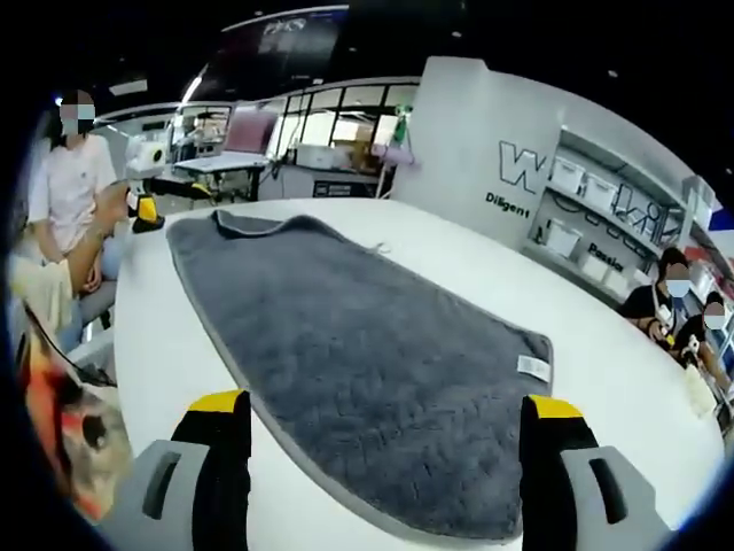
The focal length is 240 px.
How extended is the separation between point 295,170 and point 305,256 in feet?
7.317

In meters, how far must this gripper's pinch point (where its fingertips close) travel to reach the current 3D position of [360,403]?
0.077

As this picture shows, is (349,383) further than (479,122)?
No

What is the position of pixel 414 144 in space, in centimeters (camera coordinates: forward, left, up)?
(250.7, -39.4, 169.4)

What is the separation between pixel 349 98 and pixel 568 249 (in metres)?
4.262

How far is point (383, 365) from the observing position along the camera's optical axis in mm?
230

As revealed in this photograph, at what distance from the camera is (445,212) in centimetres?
265.6

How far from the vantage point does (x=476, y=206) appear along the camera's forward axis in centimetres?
245.8

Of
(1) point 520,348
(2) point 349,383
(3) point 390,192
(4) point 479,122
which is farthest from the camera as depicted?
(3) point 390,192

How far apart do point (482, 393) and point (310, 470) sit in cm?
17.9

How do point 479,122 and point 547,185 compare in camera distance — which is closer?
point 547,185

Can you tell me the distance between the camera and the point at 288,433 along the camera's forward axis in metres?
0.146

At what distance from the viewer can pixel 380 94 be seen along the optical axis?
314.3 centimetres

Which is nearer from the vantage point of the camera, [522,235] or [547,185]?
[547,185]

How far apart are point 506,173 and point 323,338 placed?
2696 mm

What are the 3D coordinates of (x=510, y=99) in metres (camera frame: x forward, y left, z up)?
(1.774, -1.418, 2.057)

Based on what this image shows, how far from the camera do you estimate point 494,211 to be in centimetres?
236.7

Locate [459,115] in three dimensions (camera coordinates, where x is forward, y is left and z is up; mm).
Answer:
(2138, -879, 1936)

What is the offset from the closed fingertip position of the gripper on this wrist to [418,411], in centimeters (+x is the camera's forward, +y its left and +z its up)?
(6.1, -2.0, -5.2)

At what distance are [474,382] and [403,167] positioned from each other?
288.1cm

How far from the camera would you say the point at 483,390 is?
22.2cm

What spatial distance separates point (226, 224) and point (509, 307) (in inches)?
23.40

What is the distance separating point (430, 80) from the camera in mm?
2071

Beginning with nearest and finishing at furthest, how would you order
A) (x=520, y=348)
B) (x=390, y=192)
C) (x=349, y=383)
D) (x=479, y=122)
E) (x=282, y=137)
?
(x=349, y=383) → (x=520, y=348) → (x=479, y=122) → (x=390, y=192) → (x=282, y=137)

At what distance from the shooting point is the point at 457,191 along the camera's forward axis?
250.7 cm

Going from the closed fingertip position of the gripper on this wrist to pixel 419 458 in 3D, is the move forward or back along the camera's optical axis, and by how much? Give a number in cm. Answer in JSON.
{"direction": "forward", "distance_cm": 2.2}

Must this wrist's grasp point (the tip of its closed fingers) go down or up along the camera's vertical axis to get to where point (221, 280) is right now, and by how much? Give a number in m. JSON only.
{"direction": "up", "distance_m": 0.064}
